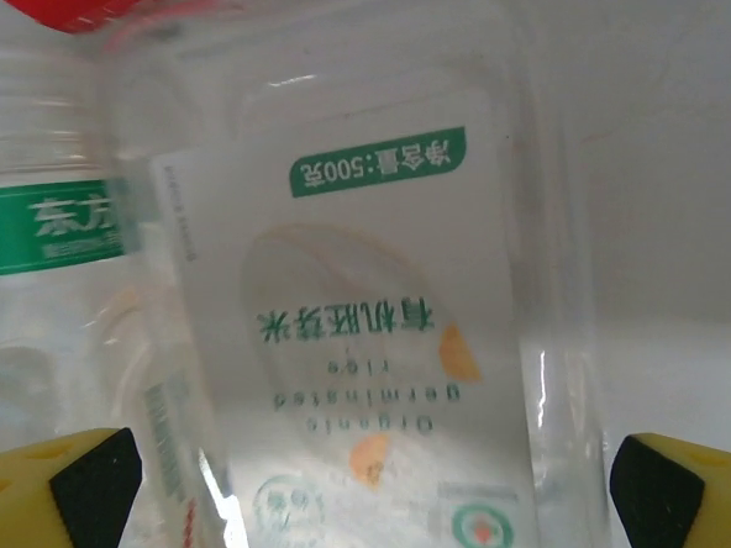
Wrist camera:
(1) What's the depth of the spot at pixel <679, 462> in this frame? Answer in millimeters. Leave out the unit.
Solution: 76
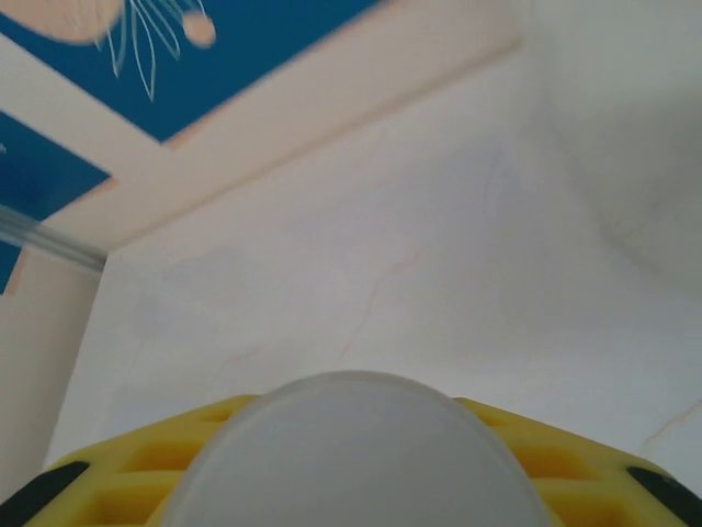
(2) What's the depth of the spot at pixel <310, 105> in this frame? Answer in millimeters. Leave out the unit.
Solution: 566
